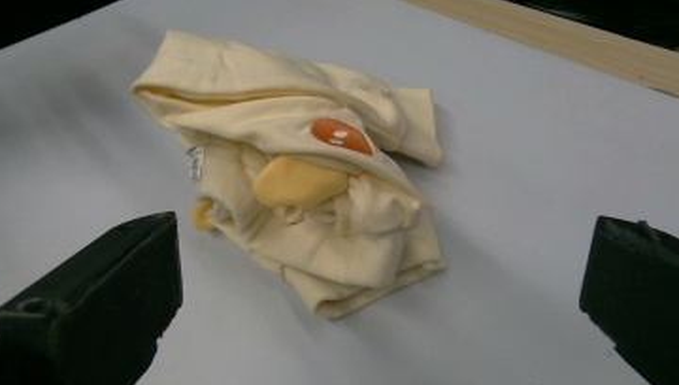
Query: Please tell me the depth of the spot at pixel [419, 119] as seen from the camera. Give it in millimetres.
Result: 275
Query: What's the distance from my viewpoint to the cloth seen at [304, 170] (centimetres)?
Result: 19.0
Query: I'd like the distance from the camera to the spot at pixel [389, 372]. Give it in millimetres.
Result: 199
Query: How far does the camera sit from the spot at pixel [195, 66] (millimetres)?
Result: 205
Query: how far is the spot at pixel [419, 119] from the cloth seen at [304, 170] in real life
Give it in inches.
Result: 4.6
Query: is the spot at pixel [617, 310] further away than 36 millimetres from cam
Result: Yes.
